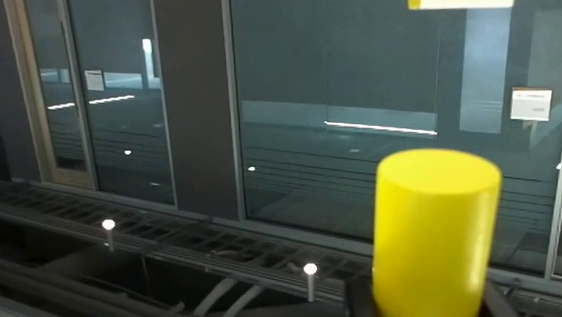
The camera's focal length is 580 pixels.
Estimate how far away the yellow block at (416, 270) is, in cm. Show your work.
Physical size ≈ 2.8 cm
Opposite edges: (372, 267), (485, 277)
Apparent size = √((485 - 372)² + (277 - 267)²) = 113 px
Distance = focal length · physical size / apparent size = 580 · 2.8 / 113 = 14.4 cm
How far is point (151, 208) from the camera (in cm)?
474.9
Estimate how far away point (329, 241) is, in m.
4.20
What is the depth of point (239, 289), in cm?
398.5
